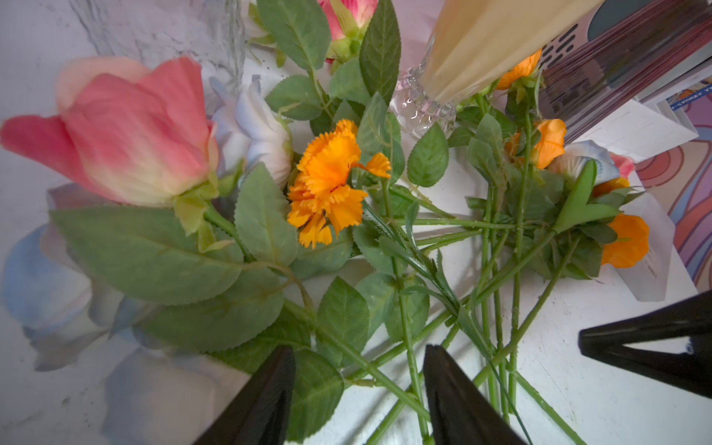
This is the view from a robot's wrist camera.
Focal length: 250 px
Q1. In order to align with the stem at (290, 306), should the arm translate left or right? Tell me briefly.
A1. Going by the photo, left.

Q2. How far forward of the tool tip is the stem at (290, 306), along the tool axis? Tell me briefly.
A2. 41 millimeters.

